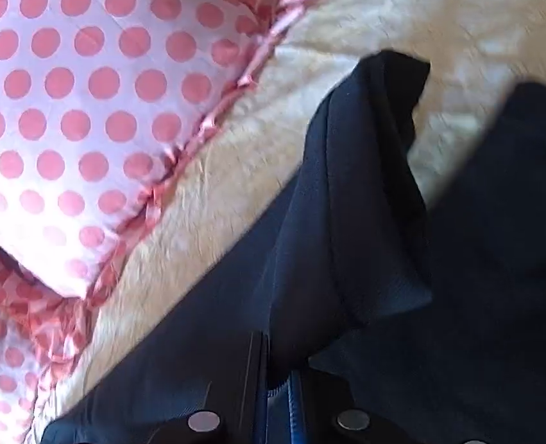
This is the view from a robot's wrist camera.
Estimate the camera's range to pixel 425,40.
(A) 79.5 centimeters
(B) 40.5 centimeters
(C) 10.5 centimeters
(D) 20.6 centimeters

(D) 20.6 centimeters

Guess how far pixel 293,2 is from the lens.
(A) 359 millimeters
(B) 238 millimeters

(A) 359 millimeters

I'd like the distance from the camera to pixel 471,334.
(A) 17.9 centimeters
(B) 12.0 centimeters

(B) 12.0 centimeters

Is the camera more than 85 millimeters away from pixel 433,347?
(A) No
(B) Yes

(B) Yes

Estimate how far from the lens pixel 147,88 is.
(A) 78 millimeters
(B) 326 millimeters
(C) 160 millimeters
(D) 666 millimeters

(B) 326 millimeters

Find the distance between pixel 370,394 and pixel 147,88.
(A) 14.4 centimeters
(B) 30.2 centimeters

(B) 30.2 centimeters

